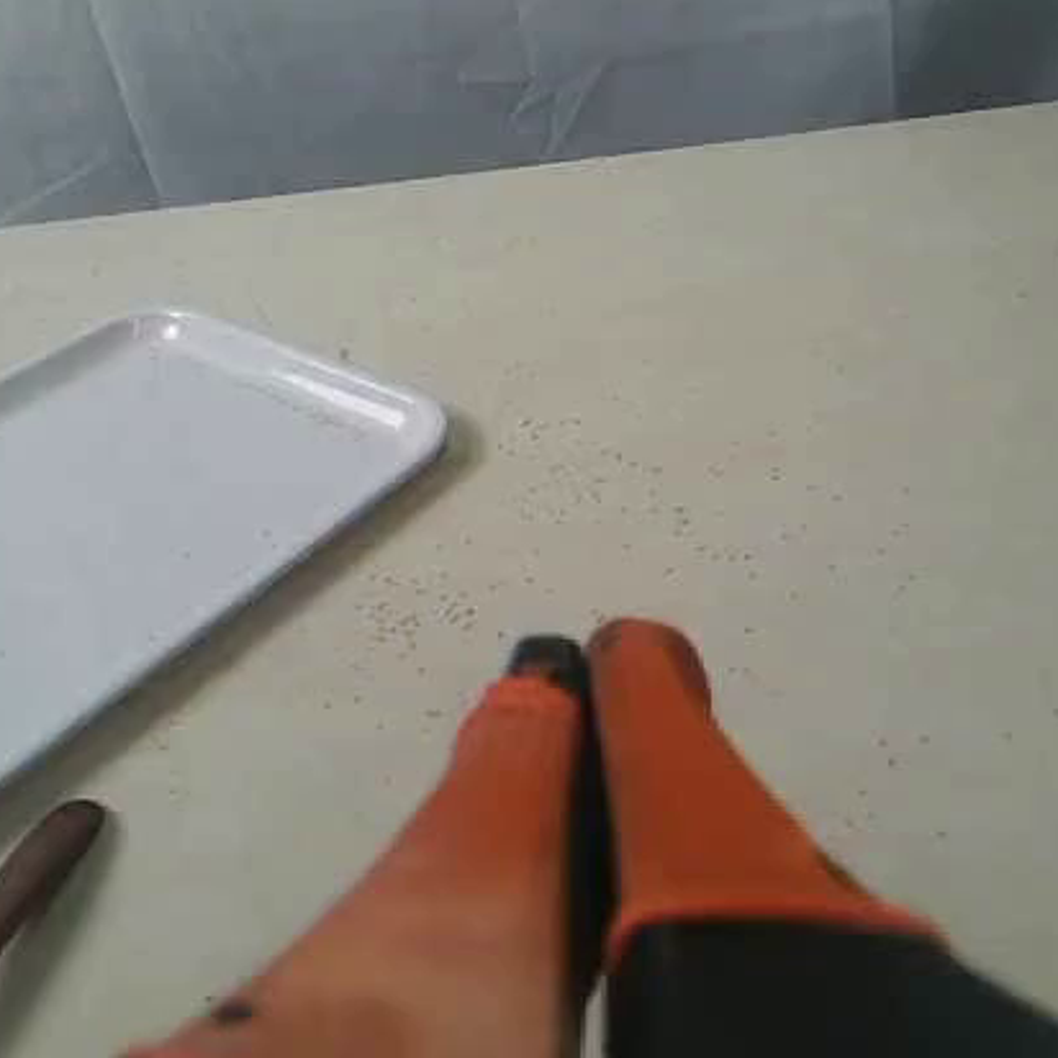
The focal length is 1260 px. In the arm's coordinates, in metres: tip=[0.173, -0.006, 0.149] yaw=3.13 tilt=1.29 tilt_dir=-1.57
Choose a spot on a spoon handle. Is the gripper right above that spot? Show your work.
Spoon handle: pixel (3, 918)
Going straight down, the gripper lands: below the picture
Gap right in the picture ≈ -0.147 m
Gap up in the picture ≈ 0.095 m
Picture right, in the arm's axes = (cos(yaw), sin(yaw)) = (cos(3.13), sin(3.13)) = (-1.000, 0.012)
Picture up, in the arm's axes = (-sin(yaw), cos(yaw)) = (-0.012, -1.000)
Move = gap right * picture right + gap up * picture up = -0.147 * (-1.000, 0.012) + 0.095 * (-0.012, -1.000) = (0.146, -0.097) m
Goal = tip + move = (0.173, -0.006) + (0.146, -0.097) = (0.319, -0.103) m
Distance to move = sqrt(0.146^2 + (-0.097)^2) = 0.175 m
Lined up (within 0.02 m)? 0.175 >= 0.02, so no
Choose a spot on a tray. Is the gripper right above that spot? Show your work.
Tray: pixel (44, 571)
Going straight down, the gripper lands: below the picture
Gap right in the picture ≈ -0.188 m
Gap up in the picture ≈ 0.233 m
Picture right, in the arm's axes = (cos(yaw), sin(yaw)) = (cos(3.13), sin(3.13)) = (-1.000, 0.012)
Picture up, in the arm's axes = (-sin(yaw), cos(yaw)) = (-0.012, -1.000)
Move = gap right * picture right + gap up * picture up = -0.188 * (-1.000, 0.012) + 0.233 * (-0.012, -1.000) = (0.185, -0.235) m
Goal = tip + move = (0.173, -0.006) + (0.185, -0.235) = (0.358, -0.241) m
Distance to move = sqrt(0.185^2 + (-0.235)^2) = 0.299 m
Lined up (within 0.02 m)? 0.299 >= 0.02, so no
